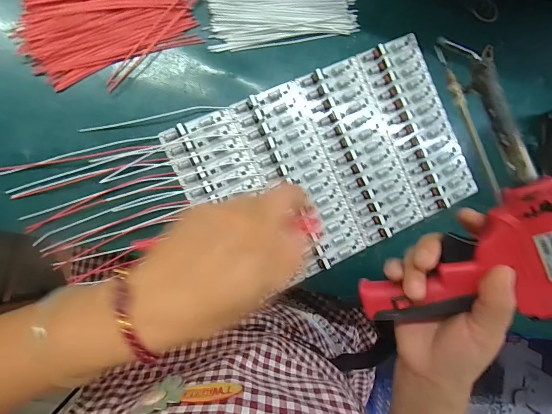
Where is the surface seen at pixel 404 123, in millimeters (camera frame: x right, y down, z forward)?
(141, -92, 349)

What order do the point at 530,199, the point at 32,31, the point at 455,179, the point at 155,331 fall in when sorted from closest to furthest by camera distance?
the point at 155,331, the point at 530,199, the point at 32,31, the point at 455,179

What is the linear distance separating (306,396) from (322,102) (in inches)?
10.80

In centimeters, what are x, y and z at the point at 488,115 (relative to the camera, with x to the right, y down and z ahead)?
(14.1, -6.0, 20.9)

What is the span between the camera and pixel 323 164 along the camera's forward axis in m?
0.34

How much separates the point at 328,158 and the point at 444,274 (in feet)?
0.53

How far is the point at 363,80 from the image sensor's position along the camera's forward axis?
0.35 metres

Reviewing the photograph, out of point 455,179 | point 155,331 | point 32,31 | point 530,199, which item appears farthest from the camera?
point 455,179

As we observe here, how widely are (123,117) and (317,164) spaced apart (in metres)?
0.20

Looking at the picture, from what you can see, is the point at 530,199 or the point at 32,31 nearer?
the point at 530,199

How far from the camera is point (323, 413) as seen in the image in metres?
0.22

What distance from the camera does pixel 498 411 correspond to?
3.190ft

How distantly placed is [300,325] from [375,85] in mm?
293

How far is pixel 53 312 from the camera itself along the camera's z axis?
19.1 cm

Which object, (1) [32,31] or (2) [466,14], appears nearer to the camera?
(1) [32,31]

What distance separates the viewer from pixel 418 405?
0.27 meters

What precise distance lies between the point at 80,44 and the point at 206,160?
15.6cm

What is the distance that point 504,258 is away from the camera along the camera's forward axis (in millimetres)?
212

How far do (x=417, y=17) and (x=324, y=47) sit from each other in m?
0.14

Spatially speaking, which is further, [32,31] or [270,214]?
[32,31]

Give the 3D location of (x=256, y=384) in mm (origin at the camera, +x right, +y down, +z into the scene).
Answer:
(-14, 131, 236)

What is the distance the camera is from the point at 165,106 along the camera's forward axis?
318 millimetres

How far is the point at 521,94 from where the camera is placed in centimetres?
37.9
